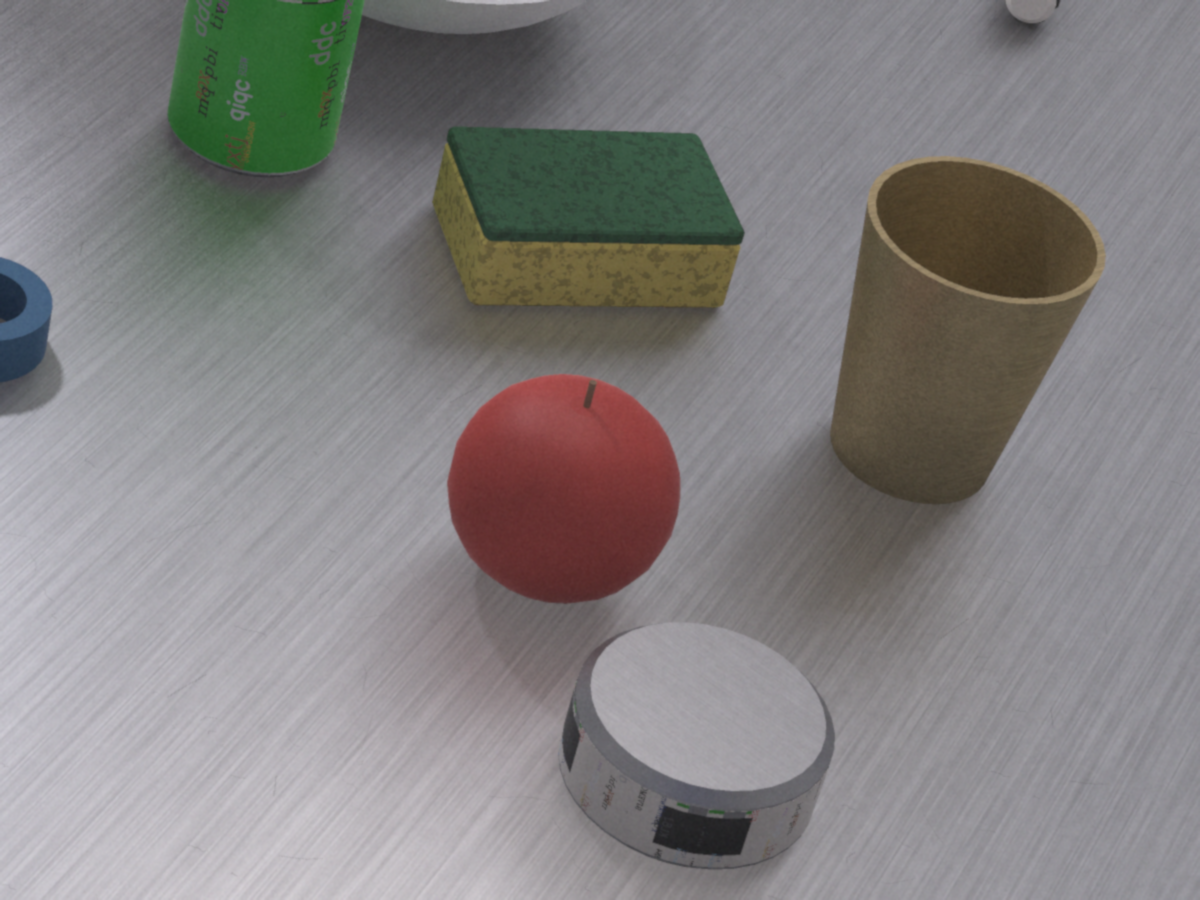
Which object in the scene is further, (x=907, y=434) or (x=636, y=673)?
(x=907, y=434)

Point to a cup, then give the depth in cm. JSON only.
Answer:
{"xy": [945, 340], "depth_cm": 123.6}

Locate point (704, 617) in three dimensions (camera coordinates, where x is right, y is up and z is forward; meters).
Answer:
(0.036, -0.057, 1.217)

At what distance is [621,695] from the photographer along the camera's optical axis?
112.4cm

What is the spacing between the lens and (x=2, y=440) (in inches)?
47.62

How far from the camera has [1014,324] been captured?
1.229 metres

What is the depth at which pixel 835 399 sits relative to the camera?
1.304m

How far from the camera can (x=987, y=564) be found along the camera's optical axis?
1274mm

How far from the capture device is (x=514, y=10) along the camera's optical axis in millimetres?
1421

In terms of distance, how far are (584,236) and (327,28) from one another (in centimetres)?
12.4

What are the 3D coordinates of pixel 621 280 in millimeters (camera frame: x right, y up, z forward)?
(8, 64, 1336)

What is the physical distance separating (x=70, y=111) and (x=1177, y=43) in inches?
20.44

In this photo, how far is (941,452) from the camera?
1274 millimetres

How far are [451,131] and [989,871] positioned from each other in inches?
14.69

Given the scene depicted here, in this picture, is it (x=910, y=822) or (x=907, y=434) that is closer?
(x=910, y=822)

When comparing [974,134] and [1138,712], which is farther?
[974,134]

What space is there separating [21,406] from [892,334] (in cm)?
30.4

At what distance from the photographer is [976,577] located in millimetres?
1266
